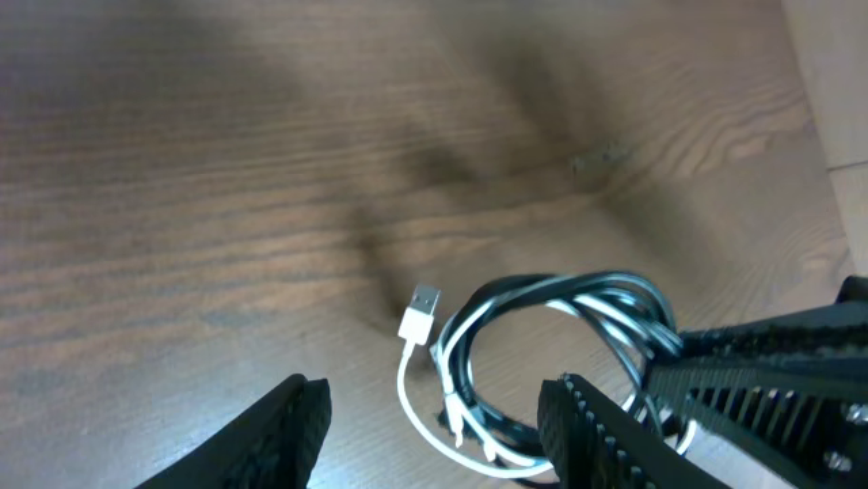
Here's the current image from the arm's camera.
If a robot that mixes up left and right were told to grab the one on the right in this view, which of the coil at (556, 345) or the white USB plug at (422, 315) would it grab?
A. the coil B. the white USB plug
B
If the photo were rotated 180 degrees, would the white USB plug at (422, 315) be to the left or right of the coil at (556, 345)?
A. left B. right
B
